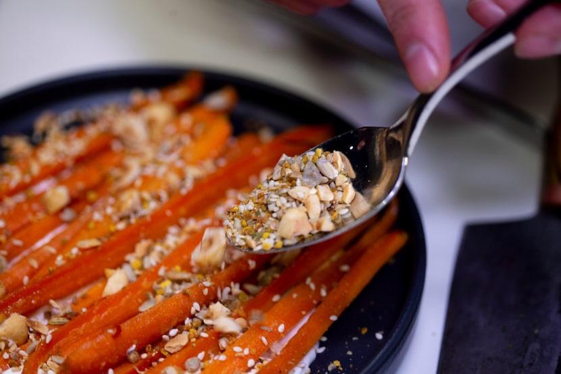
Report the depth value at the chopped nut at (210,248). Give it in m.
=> It's roughly 0.292m from the lens.
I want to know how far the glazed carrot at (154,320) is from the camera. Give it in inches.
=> It's 10.7in away.
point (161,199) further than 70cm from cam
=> No
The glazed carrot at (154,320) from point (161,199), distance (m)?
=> I get 0.065m.
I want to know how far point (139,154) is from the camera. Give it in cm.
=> It's about 34.9cm away.
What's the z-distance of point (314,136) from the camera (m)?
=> Maybe 0.350m.
